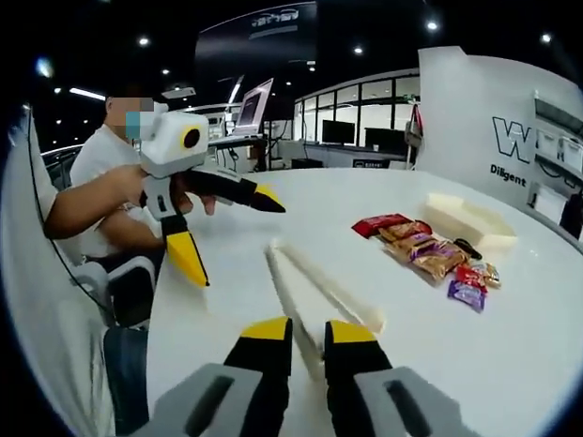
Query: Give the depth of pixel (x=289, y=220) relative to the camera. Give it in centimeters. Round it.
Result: From the viewpoint of this photo, pixel (x=289, y=220) is 28 cm away.
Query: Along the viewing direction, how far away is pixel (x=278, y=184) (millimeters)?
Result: Pixel (x=278, y=184) lies at roughly 486 mm from the camera.
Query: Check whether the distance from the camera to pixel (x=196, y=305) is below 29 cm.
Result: yes
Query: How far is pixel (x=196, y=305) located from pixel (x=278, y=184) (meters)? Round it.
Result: Pixel (x=196, y=305) and pixel (x=278, y=184) are 0.39 m apart.
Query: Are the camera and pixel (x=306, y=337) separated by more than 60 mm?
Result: yes
